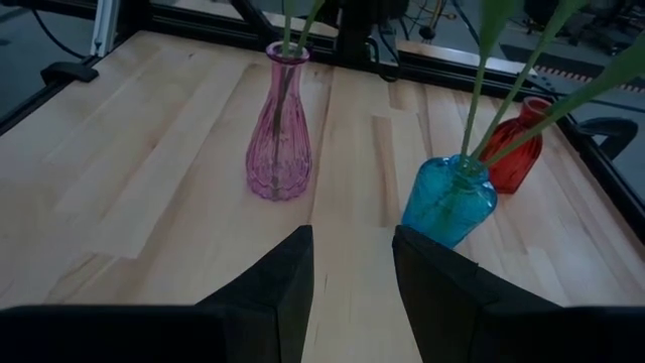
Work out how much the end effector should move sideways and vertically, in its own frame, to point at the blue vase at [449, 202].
3.5 in right and 2.0 in down.
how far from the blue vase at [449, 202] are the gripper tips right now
7.1 in.
